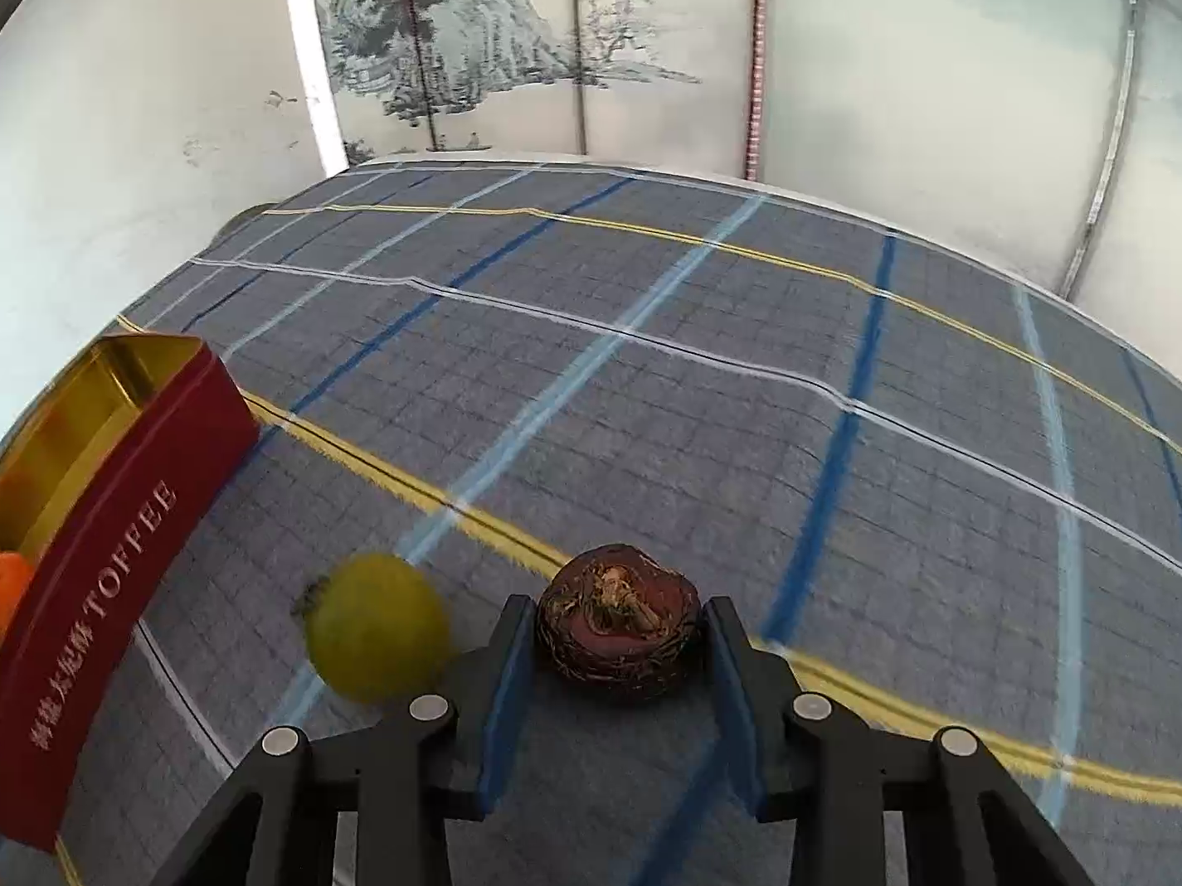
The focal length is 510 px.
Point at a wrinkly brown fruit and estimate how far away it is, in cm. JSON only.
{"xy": [620, 622], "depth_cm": 10.4}
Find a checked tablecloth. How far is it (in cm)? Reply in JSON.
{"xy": [788, 415], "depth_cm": 17.7}
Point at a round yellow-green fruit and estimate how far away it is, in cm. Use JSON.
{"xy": [377, 626], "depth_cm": 10.0}
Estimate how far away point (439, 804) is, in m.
0.063
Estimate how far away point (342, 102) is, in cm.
111.0
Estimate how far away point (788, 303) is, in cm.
22.8
